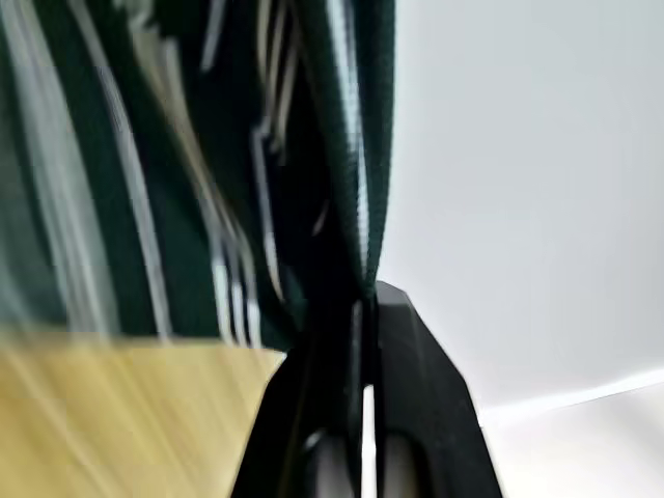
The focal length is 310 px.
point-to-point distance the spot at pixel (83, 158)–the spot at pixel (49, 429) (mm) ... 116
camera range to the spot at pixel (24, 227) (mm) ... 128
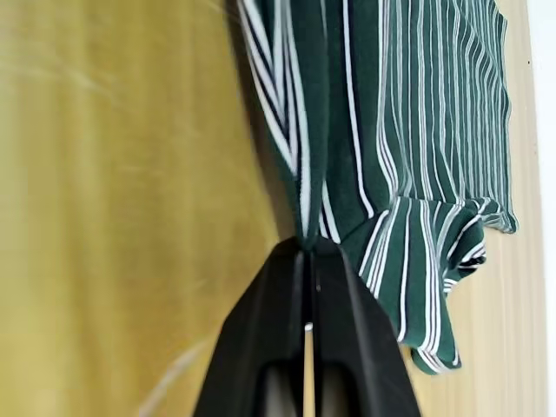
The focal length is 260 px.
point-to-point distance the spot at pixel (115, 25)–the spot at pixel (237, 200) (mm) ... 75
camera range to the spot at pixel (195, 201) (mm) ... 101
